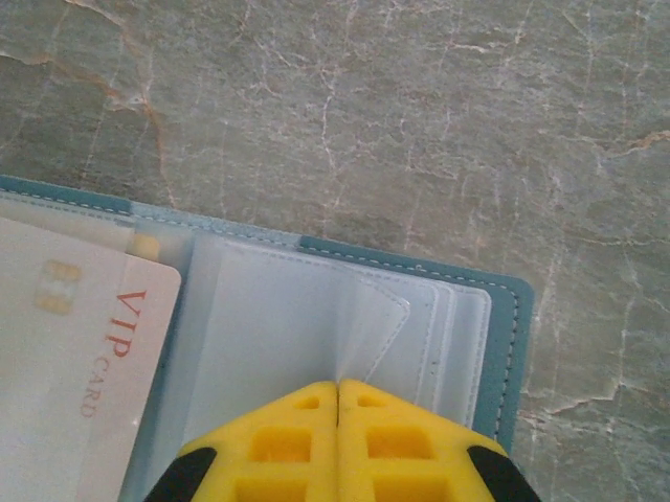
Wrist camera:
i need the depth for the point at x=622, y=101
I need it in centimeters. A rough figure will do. 10 cm
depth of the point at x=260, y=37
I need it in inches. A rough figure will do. 4 in
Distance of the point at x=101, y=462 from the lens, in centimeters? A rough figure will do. 9 cm
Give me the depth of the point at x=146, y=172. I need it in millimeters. 104 mm
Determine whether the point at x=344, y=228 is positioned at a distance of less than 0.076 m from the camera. no
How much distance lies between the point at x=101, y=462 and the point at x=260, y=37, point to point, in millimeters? 109 mm
